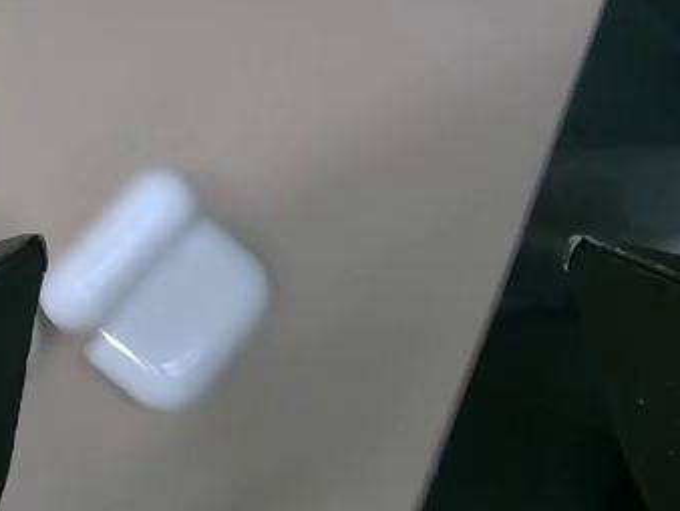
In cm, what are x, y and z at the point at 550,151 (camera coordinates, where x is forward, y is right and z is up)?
(26.7, 6.7, 3.4)

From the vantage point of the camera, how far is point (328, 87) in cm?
24.6

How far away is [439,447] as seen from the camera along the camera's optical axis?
22.1cm

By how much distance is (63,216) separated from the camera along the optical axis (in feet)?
0.679

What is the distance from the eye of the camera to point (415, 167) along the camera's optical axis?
0.247 m

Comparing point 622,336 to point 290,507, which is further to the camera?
point 290,507

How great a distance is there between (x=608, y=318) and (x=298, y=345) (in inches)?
4.86

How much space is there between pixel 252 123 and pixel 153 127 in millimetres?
30

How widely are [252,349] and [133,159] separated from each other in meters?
0.063

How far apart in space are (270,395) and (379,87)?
4.10 inches

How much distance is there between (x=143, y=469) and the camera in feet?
0.629

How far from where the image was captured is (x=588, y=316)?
0.348ft

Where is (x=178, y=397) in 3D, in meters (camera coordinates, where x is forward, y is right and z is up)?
(0.183, -0.038, -0.033)

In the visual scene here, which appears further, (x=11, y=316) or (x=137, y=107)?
(x=137, y=107)

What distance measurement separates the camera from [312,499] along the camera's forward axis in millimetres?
203

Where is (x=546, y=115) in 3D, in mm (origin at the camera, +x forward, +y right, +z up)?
(269, 66, 46)

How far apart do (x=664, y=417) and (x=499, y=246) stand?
161 millimetres

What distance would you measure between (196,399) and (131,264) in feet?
0.116

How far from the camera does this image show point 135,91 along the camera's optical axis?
225mm

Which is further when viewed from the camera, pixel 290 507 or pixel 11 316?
pixel 290 507

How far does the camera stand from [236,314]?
0.640ft
